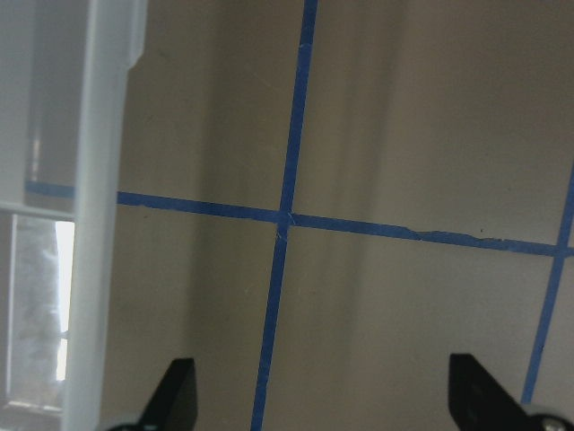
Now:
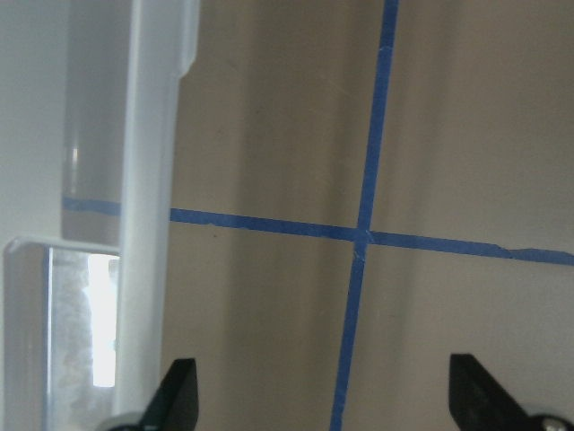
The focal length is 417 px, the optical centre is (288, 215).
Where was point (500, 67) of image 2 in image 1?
[408, 65]
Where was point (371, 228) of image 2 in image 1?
[293, 211]
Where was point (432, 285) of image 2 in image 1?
[349, 264]
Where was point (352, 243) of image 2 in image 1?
[275, 225]
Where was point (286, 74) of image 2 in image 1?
[212, 66]
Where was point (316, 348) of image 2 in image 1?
[242, 323]
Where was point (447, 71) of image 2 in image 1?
[360, 67]
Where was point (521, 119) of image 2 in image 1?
[427, 113]
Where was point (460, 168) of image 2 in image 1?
[373, 156]
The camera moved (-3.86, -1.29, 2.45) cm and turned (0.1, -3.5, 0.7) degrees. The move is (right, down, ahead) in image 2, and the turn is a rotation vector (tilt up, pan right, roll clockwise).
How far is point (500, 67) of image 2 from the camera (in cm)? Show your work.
Same point in image 1: (408, 65)
Lens distortion: small
Corrected for the turn = (408, 65) rotated by (-0.1, 3.5, -0.7) degrees = (434, 61)
Parallax in x = 434 - 500 = -66 px
Pixels from centre = 434 - 288 = 146 px
Depth = (focal length * move right - pixels from centre * move ahead) / parallax = (417 * (-3.86) - 146 * 2.45) / (-66) = (-1609.62 - 357.7) / (-66) = -1967.32 / (-66) = 29.8 cm
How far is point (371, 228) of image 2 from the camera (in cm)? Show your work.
Same point in image 1: (293, 211)
Lens distortion: small
Corrected for the turn = (293, 211) rotated by (-0.1, 3.5, -0.7) degrees = (318, 212)
Parallax in x = 318 - 371 = -53 px
Pixels from centre = 318 - 288 = 30 px
Depth = (focal length * move right - pixels from centre * move ahead) / parallax = (417 * (-3.86) - 30 * 2.45) / (-53) = (-1609.62 - 73.5) / (-53) = -1683.12 / (-53) = 31.8 cm
